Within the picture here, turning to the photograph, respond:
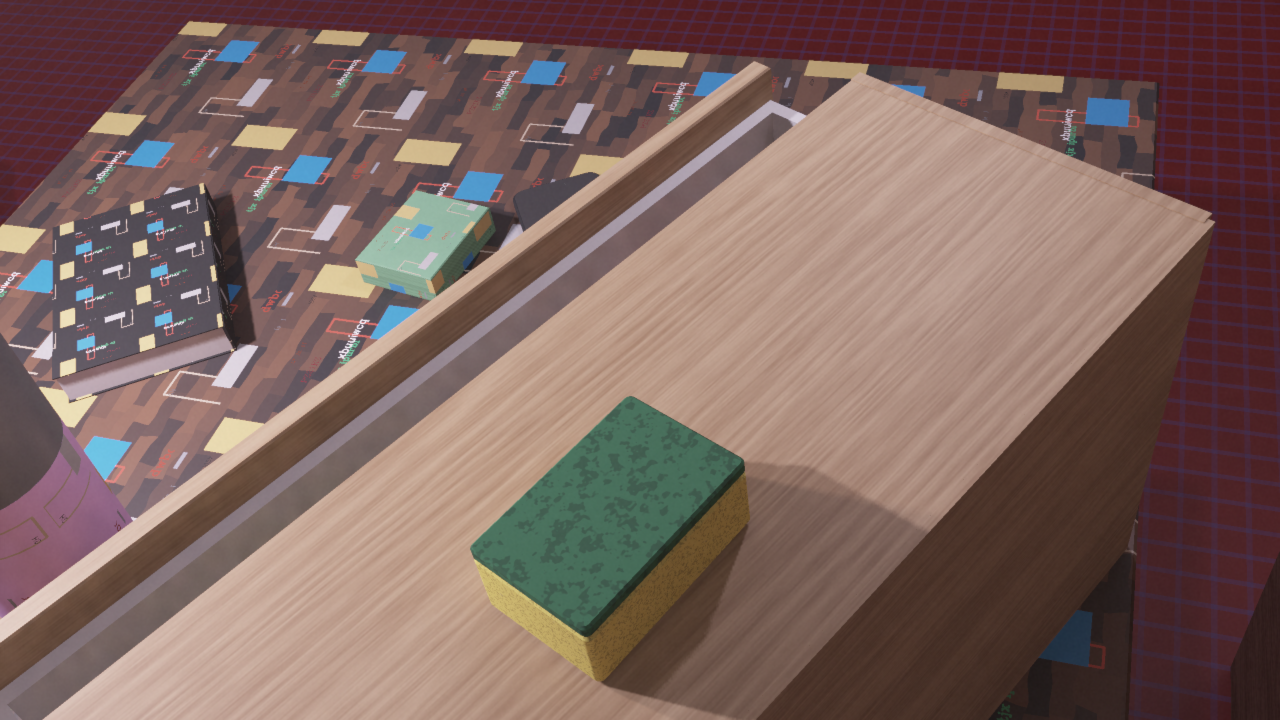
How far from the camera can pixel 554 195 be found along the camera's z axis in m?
1.00

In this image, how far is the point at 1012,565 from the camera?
0.56 m

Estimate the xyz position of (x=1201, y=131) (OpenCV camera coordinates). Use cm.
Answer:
(101.2, -41.2, 228.4)

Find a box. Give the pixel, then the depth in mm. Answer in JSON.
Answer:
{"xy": [426, 245], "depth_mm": 952}

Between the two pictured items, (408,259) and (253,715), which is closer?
(253,715)

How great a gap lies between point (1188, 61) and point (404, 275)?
199.4 centimetres

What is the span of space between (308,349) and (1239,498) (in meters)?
1.36

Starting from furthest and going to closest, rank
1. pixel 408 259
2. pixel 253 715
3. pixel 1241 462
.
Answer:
1. pixel 1241 462
2. pixel 408 259
3. pixel 253 715

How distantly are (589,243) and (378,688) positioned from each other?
10.54 inches

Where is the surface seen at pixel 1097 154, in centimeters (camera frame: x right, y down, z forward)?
(34.9, -15.7, 96.6)

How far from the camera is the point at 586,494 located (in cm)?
44.5

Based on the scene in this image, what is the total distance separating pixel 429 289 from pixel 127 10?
253.6 centimetres

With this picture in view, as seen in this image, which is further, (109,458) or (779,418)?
(109,458)

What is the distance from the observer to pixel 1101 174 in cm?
57.9

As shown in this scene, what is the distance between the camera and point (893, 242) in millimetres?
566

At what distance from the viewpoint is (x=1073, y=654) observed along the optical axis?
688 millimetres

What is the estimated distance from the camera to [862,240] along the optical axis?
0.57 metres

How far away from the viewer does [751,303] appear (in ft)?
1.81
